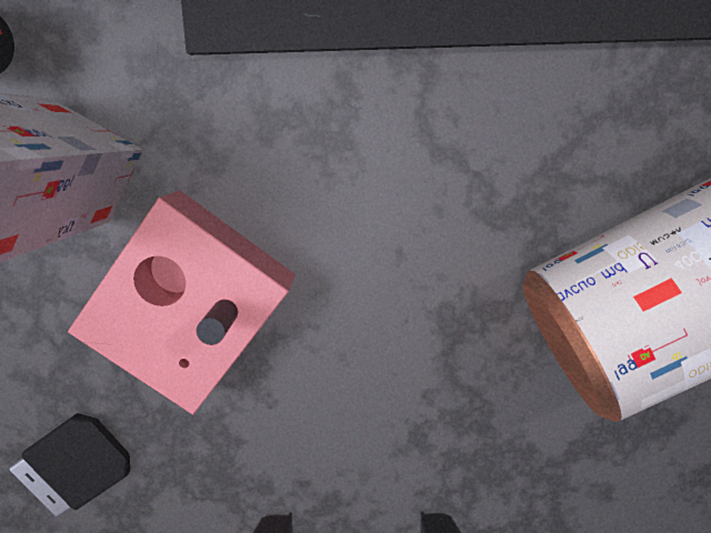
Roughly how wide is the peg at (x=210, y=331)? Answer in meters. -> 0.010
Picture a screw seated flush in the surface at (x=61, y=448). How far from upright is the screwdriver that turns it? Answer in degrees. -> 0
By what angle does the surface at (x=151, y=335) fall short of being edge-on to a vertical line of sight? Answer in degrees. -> 90
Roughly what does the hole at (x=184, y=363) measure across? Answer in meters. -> 0.004
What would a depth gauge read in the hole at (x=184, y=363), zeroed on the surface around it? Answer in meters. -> 0.007
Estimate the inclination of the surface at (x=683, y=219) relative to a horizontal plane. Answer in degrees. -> 69
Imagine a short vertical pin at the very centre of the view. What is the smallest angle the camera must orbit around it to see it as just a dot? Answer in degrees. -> 14
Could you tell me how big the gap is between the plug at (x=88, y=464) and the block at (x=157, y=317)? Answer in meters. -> 0.046
